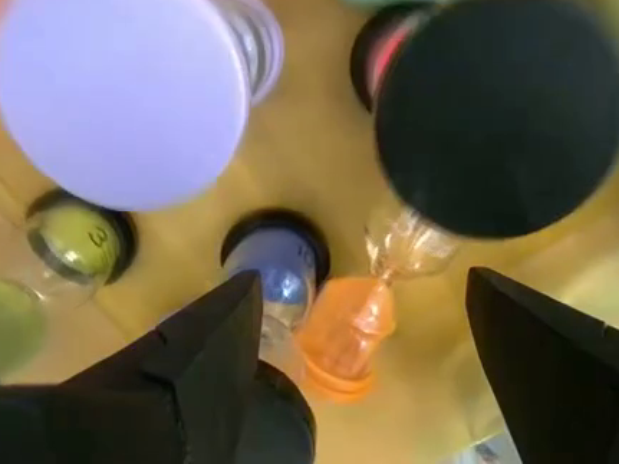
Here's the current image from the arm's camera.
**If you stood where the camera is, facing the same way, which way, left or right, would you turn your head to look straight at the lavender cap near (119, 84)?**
left

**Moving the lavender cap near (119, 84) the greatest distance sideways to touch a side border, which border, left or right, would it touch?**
right

